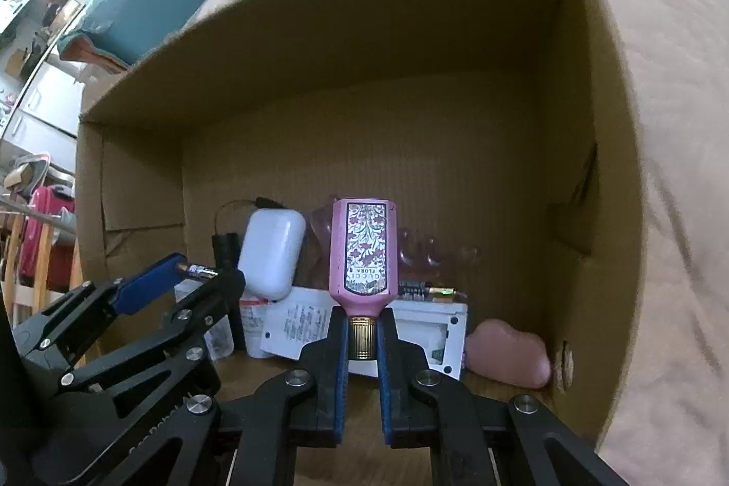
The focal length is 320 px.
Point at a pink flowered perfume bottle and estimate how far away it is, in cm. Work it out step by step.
Position in the image: (364, 225)
Edge pixels: (363, 199), (363, 359)
Apparent span = 359 - 199 = 160 px
Actual span: about 6.0 cm
Distance = focal length * actual span / apparent span = 320 * 6.0 / 160 = 12.0 cm
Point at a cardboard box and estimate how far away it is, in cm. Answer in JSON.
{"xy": [444, 77], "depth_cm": 15.9}
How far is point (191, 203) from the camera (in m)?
0.235
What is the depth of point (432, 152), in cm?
16.6
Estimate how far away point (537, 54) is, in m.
0.122
